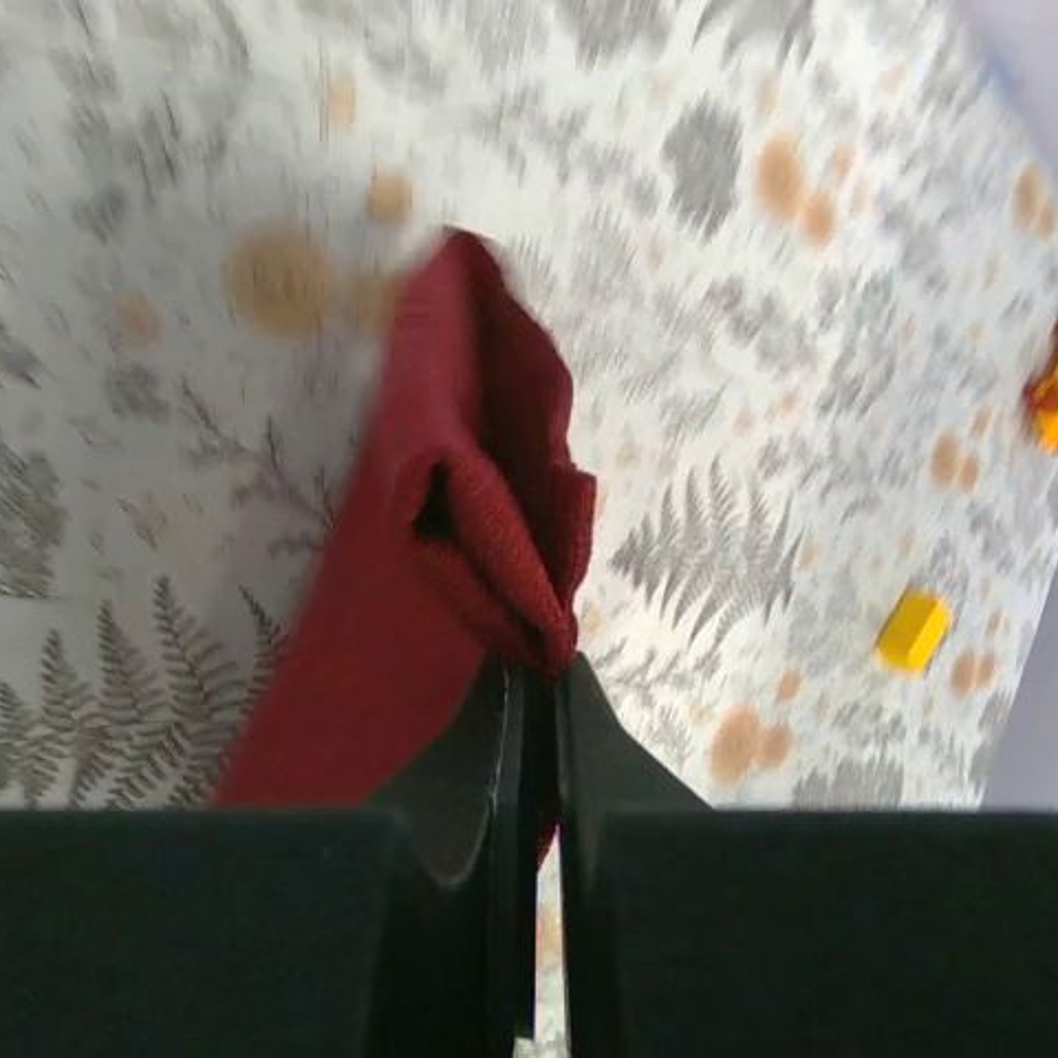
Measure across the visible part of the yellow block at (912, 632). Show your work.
True span ≈ 5.5 cm
Edges: (894, 667), (932, 597)
Span in the image = √((932 − 894)² + (667 − 597)²) = 80 px
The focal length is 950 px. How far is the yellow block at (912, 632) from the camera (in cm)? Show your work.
Distance = focal length × true span / span in the image = 950 × 5.5 / 80 = 65.3 cm
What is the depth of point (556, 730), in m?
0.108
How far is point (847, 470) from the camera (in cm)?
58.3
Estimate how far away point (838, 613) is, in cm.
60.3
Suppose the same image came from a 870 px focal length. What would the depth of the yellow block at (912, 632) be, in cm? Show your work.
Distance = focal length × true span / span in the image = 870 × 5.5 / 80 = 59.8 cm
